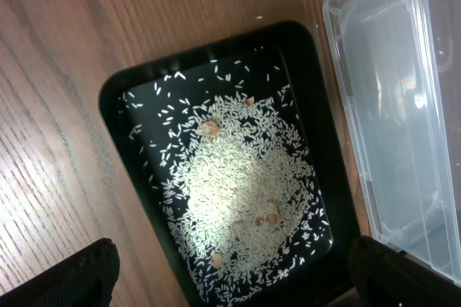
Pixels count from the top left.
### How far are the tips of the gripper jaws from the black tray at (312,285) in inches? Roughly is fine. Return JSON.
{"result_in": 11}

